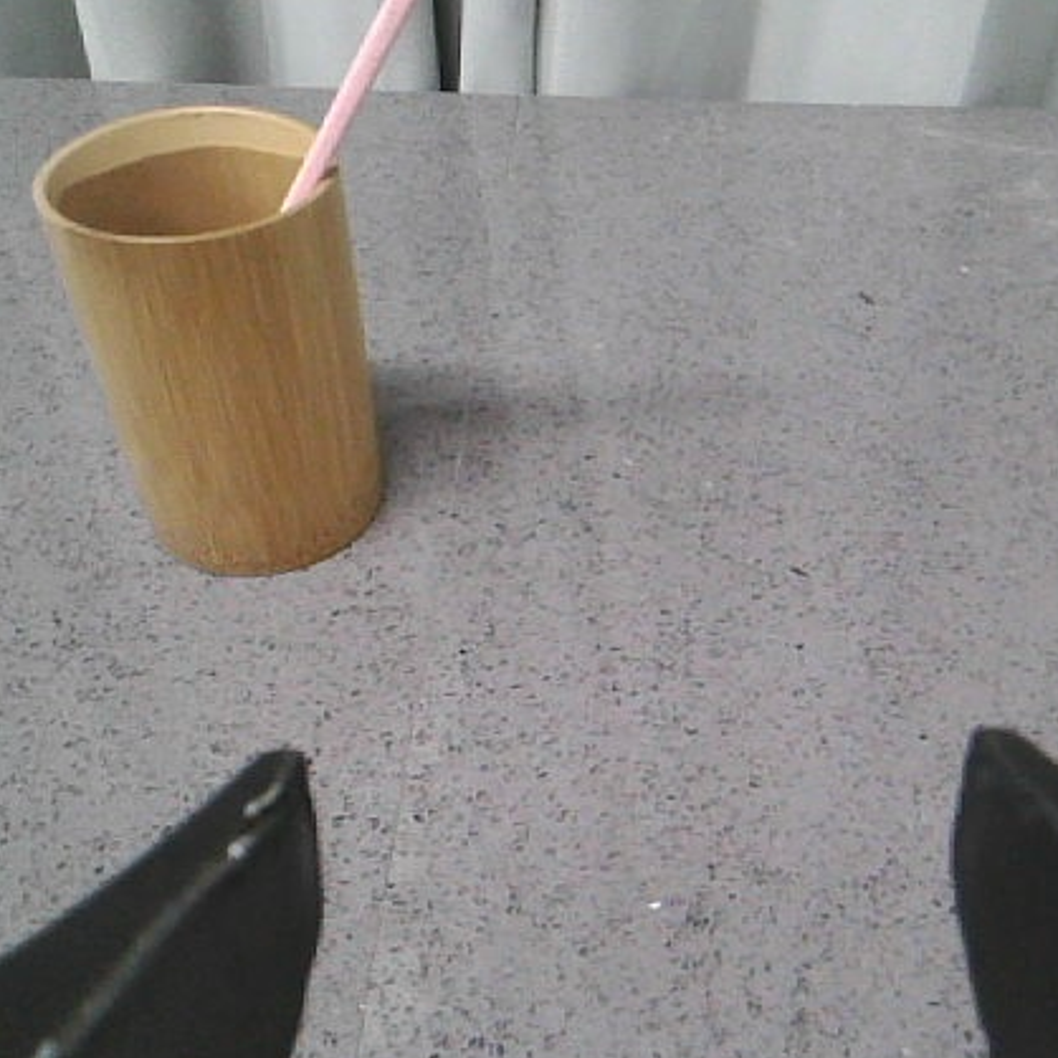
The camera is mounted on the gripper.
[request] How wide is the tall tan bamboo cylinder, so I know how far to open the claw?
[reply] 7.8 cm
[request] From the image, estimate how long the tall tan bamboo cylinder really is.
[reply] 14.6 cm
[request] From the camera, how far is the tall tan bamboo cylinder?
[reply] 34.8 cm
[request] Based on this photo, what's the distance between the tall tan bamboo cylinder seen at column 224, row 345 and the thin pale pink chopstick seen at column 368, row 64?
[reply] 8.6 cm
